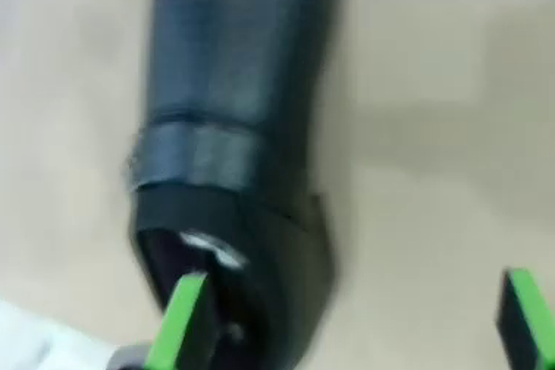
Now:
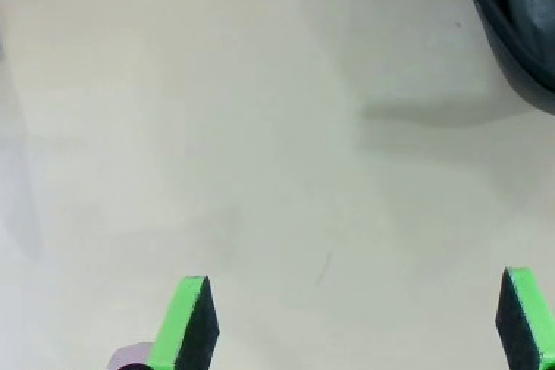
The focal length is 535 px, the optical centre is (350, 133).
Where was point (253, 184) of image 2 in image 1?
[531, 59]
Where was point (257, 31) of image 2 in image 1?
out of view
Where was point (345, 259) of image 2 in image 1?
out of view
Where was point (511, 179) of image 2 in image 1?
out of view
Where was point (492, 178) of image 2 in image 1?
out of view
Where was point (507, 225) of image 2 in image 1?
out of view
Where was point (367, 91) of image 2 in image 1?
out of view
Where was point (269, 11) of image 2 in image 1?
out of view
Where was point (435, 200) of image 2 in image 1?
out of view
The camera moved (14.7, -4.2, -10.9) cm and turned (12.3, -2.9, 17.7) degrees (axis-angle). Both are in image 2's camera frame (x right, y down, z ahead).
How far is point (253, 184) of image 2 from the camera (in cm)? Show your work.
Match in image 1: (531, 59)
Lens distortion: too large to triangulate
Depth by eye ≈ 33.5 cm
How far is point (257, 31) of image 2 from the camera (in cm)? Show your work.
Match in image 1: out of view, so can't triangulate
Depth by eye ≈ 31.1 cm
